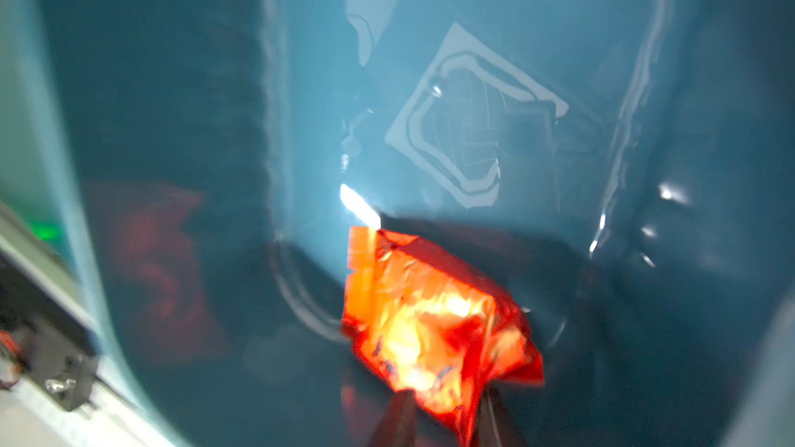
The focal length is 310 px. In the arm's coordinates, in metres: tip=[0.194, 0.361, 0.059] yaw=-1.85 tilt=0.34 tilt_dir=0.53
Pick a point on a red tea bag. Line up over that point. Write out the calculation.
Red tea bag: at (435, 327)
Where the gripper would land: (431, 415)
Offset right in the picture ≈ -0.001 m
Offset up in the picture ≈ 0.024 m
Picture right, in the arm's axes = (cos(yaw), sin(yaw)) = (cos(-1.85), sin(-1.85)) = (-0.276, -0.961)
Picture up, in the arm's axes = (-sin(yaw), cos(yaw)) = (0.961, -0.276)
Move = offset right × picture right + offset up × picture up = -0.001 × (-0.276, -0.961) + 0.024 × (0.961, -0.276) = (0.023, -0.006) m
Goal = tip + move = (0.194, 0.361) + (0.023, -0.006) = (0.217, 0.355) m
Distance to move = √(0.023² + (-0.006)²) = 0.024 m
Already lined up (within 0.02 m)? 0.024 ≥ 0.02, so no
